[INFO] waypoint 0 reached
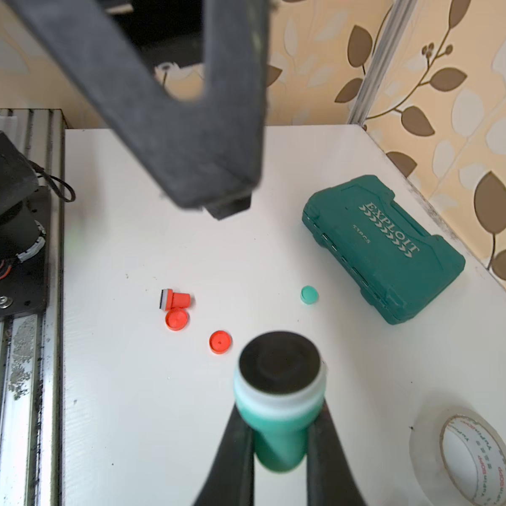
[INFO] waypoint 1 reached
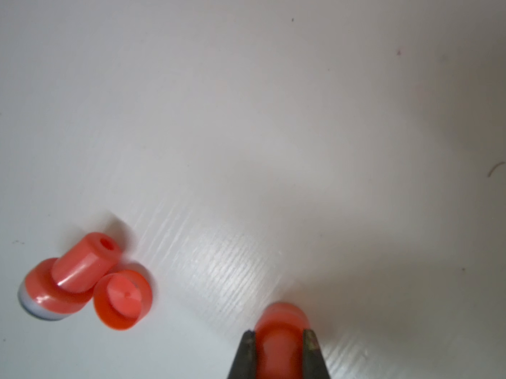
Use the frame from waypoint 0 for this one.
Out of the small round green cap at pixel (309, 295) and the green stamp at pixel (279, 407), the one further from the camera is the small round green cap.
